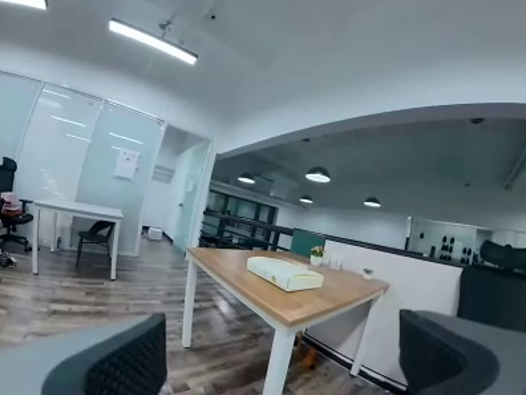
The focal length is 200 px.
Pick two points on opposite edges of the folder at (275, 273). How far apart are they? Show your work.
Physical size ≈ 37.9 cm
Opposite edges: (247, 268), (321, 282)
Apparent size = √((321 − 247)² + (282 − 268)²) = 75 px
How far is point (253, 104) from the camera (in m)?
3.202
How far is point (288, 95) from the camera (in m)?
2.537
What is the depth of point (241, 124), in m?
3.390
